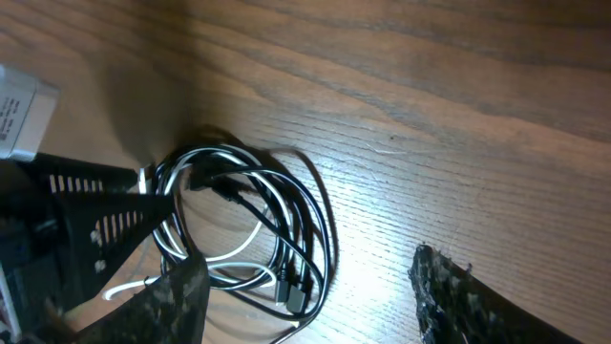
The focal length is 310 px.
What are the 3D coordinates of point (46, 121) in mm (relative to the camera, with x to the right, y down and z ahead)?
(-135, -26, 161)

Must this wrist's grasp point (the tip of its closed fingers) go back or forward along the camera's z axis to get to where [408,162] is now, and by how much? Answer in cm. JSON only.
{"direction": "forward", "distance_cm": 8.7}

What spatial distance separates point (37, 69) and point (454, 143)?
0.366m

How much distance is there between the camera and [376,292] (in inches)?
8.46

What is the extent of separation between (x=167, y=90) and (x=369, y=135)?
15.8 cm

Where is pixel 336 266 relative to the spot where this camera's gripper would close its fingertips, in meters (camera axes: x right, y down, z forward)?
(0.024, 0.033, 0.127)

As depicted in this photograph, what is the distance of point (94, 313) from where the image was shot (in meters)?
0.066

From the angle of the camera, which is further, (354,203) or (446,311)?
(354,203)

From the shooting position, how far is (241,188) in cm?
23.5

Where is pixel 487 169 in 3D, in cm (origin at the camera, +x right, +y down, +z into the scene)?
(10.0, -0.1, 16.6)

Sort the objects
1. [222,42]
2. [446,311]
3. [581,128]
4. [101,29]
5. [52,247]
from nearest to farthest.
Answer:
[446,311], [581,128], [52,247], [222,42], [101,29]

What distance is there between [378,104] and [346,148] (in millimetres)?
33

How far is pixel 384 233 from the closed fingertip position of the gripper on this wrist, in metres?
0.118

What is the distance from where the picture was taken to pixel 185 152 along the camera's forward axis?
0.237m

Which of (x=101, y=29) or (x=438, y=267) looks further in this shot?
(x=101, y=29)

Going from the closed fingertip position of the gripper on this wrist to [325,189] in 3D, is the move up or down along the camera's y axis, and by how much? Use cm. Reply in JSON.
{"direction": "up", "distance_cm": 2.2}

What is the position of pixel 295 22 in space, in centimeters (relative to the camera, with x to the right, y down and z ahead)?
(-0.4, -8.8, 18.4)

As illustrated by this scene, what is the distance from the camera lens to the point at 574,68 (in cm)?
14.0

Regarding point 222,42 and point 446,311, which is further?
point 222,42

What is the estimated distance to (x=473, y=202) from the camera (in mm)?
173

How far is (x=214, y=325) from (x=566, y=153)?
0.303 m

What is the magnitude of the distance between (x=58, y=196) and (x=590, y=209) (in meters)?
0.277

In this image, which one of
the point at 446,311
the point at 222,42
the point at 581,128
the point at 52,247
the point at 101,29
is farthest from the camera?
the point at 101,29

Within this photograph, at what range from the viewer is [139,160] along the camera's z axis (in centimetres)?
27.1

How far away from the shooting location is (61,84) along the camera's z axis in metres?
0.284

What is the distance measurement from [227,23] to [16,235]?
0.165 metres

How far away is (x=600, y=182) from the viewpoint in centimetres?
14.8
